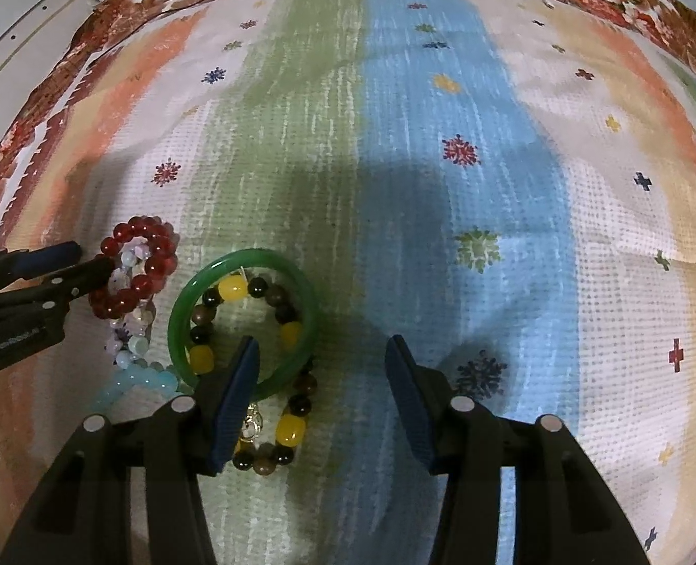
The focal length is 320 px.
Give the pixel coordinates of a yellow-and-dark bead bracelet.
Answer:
(274, 428)

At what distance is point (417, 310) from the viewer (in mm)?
133

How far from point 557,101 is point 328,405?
0.250 metres

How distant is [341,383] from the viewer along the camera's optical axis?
128 millimetres

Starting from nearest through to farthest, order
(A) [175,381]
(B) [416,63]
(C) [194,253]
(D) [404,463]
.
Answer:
(D) [404,463] < (A) [175,381] < (C) [194,253] < (B) [416,63]

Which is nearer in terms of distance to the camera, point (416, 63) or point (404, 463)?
point (404, 463)

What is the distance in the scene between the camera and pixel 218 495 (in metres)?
0.114

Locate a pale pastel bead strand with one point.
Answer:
(136, 336)

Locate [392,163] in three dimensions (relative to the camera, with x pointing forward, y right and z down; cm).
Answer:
(16.0, 2.5, -6.4)

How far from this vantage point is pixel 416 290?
0.136 meters

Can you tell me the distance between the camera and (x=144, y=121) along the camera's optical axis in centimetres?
20.8

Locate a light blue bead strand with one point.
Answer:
[141,380]

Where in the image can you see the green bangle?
[243, 316]

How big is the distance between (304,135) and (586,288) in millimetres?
181

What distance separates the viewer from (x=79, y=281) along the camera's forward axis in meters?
0.127

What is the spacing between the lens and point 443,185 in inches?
5.92

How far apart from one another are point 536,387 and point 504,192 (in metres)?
0.097

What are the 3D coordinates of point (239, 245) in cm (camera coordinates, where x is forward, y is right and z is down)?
(15.5, -5.6, -1.9)

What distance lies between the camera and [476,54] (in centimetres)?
18.9

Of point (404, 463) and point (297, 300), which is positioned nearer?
point (404, 463)

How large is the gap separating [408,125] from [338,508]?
7.91 inches
